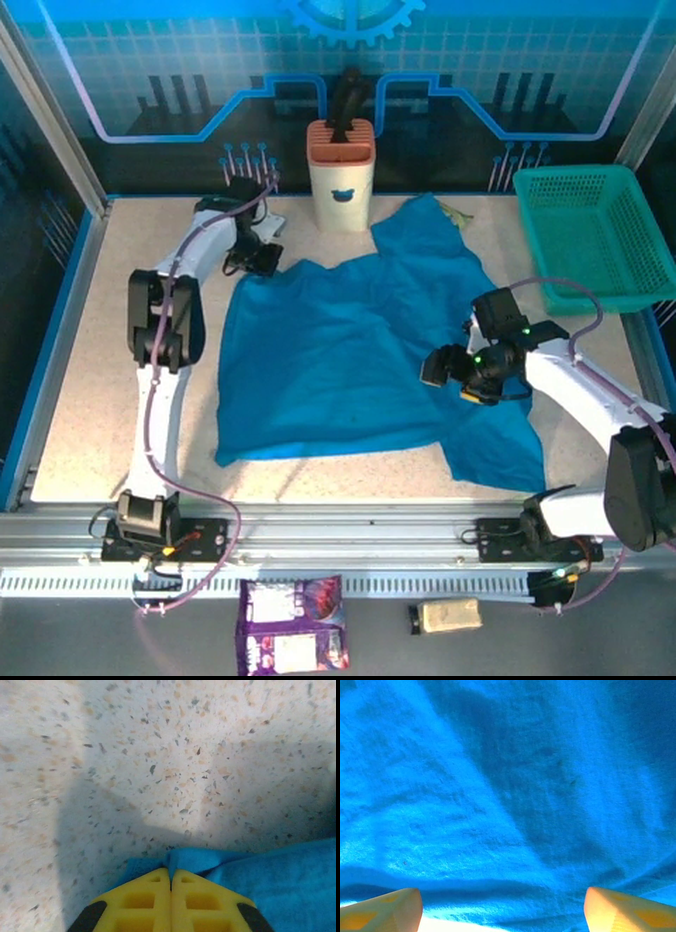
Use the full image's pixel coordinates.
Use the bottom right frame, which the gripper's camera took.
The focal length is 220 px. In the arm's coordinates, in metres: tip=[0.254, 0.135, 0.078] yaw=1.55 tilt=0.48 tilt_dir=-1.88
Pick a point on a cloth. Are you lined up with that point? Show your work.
Cloth: at (488, 804)
Where the gripper would land: (544, 841)
Offset right in the image ~ -0.042 m
Offset up in the image ~ 0.020 m
Image right, in the arm's axes = (cos(yaw), sin(yaw)) = (cos(1.55), sin(1.55)) = (0.021, 1.000)
Image up, in the arm's axes = (-sin(yaw), cos(yaw)) = (-1.000, 0.021)
Move = offset right * image right + offset up * image up = -0.042 * (0.021, 1.000) + 0.020 * (-1.000, 0.021) = (-0.021, -0.042) m
Goal = tip + move = (0.254, 0.135) + (-0.021, -0.042) = (0.233, 0.093) m
Distance to move = sqrt((-0.021)**2 + (-0.042)**2) = 0.047 m
Lined up (within 0.02 m)? 0.047 >= 0.02, so no
